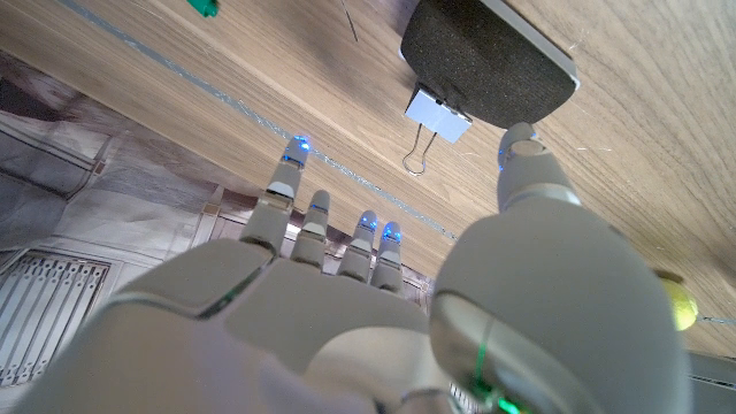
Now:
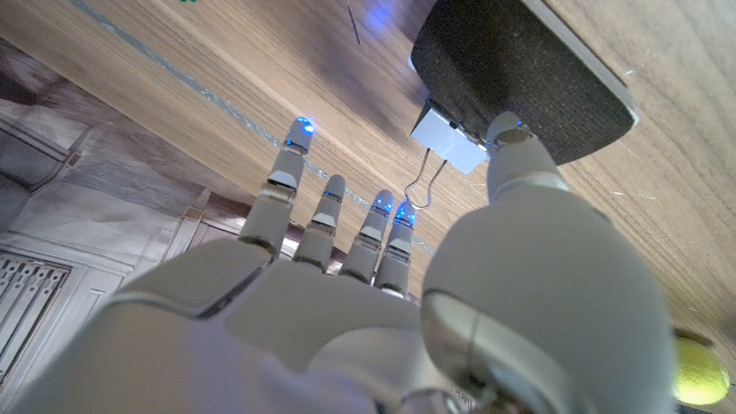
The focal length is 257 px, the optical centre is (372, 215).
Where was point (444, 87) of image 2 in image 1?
[429, 72]
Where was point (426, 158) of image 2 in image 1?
[418, 133]
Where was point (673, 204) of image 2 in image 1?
[625, 152]
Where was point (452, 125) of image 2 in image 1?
[438, 102]
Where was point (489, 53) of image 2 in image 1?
[460, 42]
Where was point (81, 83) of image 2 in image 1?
[98, 97]
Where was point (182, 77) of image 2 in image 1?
[198, 83]
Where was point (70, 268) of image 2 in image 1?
[109, 264]
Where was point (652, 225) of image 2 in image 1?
[613, 174]
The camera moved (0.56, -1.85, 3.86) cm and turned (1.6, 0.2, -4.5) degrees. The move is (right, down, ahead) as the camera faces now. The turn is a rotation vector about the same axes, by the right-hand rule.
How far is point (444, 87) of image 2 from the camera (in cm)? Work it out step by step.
Match in image 1: (429, 72)
Lens distortion: small, but non-square pixels can throw off triangulation
Estimated depth ≈ 14.0 cm
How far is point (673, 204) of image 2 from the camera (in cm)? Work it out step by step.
Match in image 1: (625, 152)
Lens distortion: small
Corrected for the turn = (625, 152) rotated by (-1.6, -0.2, 4.5) degrees = (626, 180)
Disparity in x = 626 − 673 = -47 px
Pixels from centre = 626 − 372 = 254 px
Depth = (focal length × move right − pixels from centre × move ahead) / disparity = (257 × 0.56 − 254 × 3.86) / (-47) = (143.92 − 980.44) / (-47) = -836.52 / (-47) = 17.8 cm
